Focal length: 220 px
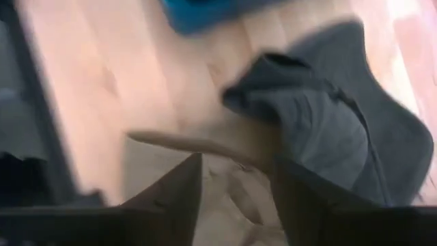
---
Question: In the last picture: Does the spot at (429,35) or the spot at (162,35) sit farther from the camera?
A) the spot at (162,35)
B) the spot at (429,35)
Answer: B) the spot at (429,35)

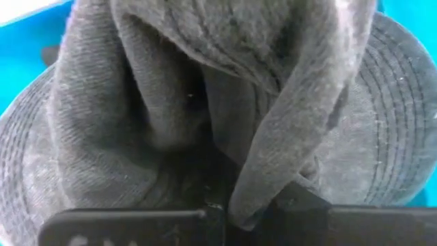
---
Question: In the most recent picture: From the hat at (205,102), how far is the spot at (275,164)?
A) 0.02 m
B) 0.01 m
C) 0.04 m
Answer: C) 0.04 m

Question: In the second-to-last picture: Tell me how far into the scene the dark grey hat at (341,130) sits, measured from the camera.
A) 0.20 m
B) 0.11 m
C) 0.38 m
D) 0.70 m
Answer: A) 0.20 m

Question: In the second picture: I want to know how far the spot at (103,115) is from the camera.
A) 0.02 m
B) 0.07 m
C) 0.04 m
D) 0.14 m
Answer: B) 0.07 m

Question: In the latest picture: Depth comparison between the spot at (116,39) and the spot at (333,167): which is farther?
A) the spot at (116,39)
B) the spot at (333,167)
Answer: B) the spot at (333,167)

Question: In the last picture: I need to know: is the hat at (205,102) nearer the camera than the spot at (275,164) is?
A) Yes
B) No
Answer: B) No

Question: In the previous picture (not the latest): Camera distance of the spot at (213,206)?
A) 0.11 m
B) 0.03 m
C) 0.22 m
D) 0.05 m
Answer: C) 0.22 m

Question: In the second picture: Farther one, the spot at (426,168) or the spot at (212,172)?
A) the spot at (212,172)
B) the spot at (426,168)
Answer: B) the spot at (426,168)

